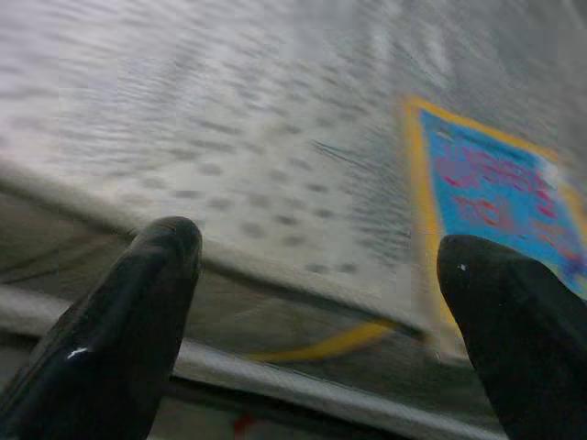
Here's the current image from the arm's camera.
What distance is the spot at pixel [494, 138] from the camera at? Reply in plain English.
The camera sees the spot at pixel [494, 138] at a depth of 11.8 inches.
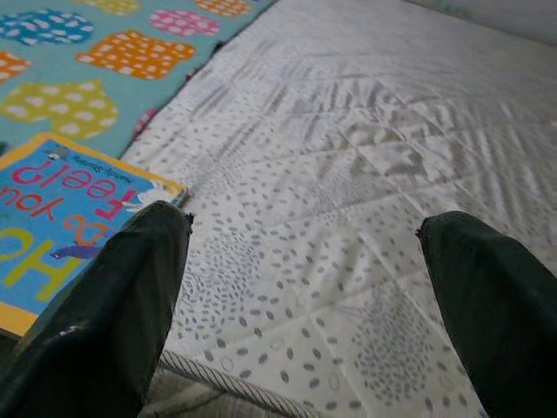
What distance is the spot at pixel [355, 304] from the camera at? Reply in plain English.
The camera sees the spot at pixel [355, 304] at a depth of 12.5 inches.
